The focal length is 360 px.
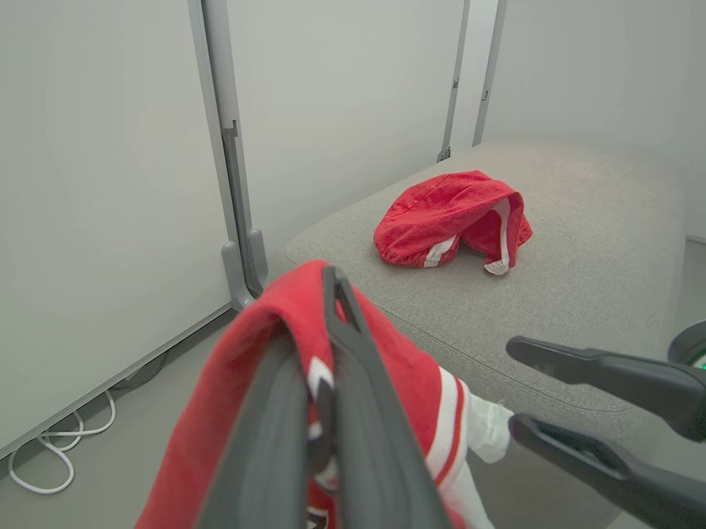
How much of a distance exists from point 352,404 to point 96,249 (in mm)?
686

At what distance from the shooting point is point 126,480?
0.605 m

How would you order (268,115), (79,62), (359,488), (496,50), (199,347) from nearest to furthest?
1. (359,488)
2. (79,62)
3. (268,115)
4. (199,347)
5. (496,50)

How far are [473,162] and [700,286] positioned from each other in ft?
2.729

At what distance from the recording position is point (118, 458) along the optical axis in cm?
63.6

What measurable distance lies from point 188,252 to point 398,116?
85.3 cm

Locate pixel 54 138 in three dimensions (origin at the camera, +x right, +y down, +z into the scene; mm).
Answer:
(-437, -185, 484)

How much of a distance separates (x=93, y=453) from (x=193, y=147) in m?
0.613

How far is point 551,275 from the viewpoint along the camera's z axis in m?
0.503

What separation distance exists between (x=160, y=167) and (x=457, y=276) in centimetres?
54.8

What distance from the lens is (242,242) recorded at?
0.874m

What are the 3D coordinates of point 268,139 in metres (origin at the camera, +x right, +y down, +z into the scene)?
(-0.195, -0.290, 0.813)

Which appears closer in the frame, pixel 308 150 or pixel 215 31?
pixel 215 31

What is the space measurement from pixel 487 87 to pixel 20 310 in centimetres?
158.4

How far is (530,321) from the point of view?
436mm

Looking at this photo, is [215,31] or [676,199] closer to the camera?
[215,31]

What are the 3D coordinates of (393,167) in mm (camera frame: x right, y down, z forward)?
(150, -359, 1331)

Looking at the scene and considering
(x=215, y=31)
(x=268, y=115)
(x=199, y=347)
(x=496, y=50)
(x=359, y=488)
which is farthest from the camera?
(x=496, y=50)

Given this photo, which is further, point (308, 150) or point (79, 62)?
point (308, 150)

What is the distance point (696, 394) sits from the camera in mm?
134

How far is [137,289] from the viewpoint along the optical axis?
2.225 ft

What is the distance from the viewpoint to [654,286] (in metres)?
0.515

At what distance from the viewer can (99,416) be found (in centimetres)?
70.2
